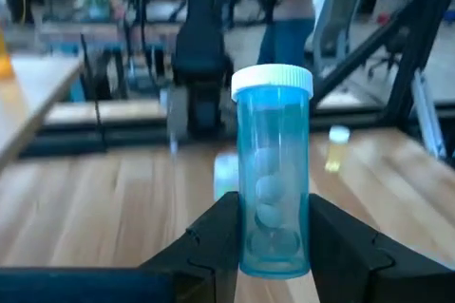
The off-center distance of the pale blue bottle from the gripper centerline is 0.3 cm to the left.
